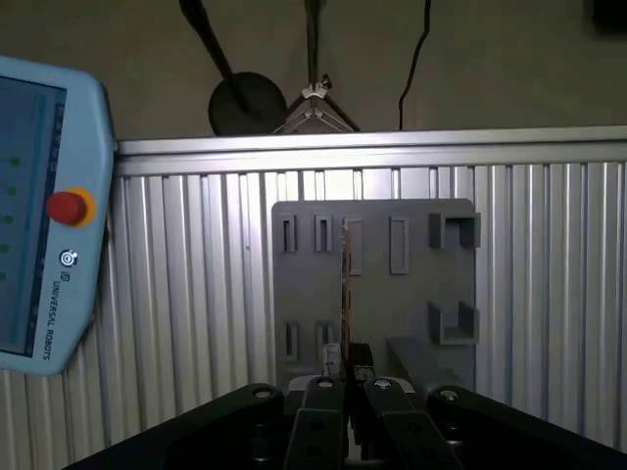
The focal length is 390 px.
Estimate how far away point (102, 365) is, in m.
0.411
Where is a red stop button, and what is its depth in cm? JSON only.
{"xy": [66, 208], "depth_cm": 33.8}
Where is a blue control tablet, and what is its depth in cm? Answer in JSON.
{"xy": [55, 129], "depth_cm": 35.2}
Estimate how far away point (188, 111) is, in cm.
123.9
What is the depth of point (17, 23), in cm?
123.1
